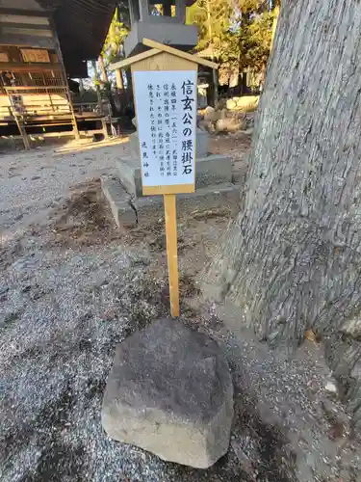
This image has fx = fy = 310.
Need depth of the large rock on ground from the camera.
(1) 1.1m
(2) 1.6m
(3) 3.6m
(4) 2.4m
(1)
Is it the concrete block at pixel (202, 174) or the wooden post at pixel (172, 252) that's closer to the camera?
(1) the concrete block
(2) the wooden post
(2)
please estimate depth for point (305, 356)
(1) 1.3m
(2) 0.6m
(1)
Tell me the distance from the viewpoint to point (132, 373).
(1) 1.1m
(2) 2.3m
(1)
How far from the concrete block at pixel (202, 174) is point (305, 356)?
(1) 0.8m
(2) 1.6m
(2)
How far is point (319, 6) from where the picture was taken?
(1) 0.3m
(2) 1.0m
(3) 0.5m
(2)
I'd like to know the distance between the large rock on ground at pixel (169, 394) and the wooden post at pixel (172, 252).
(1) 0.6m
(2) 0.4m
(1)
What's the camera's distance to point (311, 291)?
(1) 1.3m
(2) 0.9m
(1)
